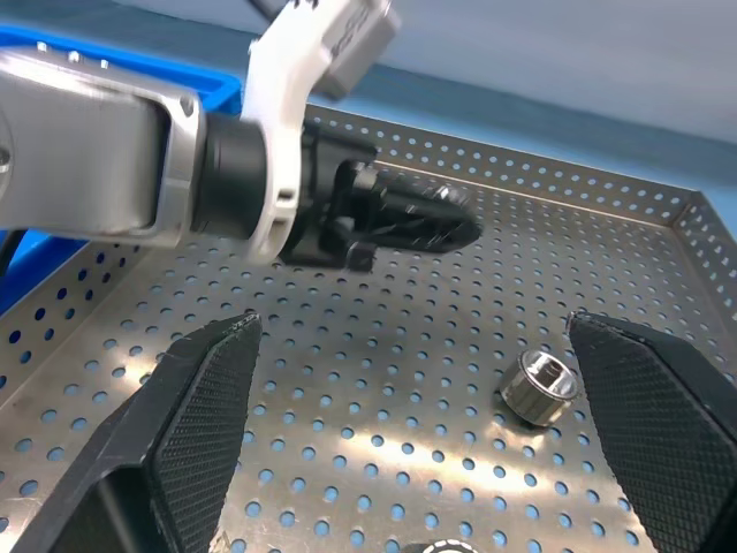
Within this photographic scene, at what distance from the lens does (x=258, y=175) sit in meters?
0.173

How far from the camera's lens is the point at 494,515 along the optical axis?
0.223 meters

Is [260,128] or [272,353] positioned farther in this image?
[272,353]

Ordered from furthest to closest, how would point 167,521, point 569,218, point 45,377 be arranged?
1. point 569,218
2. point 45,377
3. point 167,521

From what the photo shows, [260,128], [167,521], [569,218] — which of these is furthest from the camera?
[569,218]

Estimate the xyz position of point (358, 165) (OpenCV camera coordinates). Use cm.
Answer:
(-0.1, -4.6, 19.2)

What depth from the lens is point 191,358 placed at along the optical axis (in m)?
0.075

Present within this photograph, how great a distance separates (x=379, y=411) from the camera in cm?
26.0

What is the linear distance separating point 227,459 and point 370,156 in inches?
6.25

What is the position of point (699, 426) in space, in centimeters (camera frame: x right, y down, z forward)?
(4.8, 2.2, 6.3)

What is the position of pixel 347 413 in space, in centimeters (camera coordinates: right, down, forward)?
(-0.8, 7.8, 25.6)

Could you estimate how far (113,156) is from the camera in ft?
0.461

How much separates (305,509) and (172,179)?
0.527 ft

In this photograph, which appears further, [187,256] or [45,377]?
[187,256]

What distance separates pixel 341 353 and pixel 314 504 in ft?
0.306

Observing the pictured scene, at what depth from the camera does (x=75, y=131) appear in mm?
132

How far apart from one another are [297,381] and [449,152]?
288mm

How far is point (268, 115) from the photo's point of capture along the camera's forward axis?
173mm

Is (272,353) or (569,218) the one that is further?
(569,218)

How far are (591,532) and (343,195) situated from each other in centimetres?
20.5

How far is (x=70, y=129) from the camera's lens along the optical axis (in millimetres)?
131

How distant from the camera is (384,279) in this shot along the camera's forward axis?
0.342 metres

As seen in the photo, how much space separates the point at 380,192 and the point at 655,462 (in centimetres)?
14.1
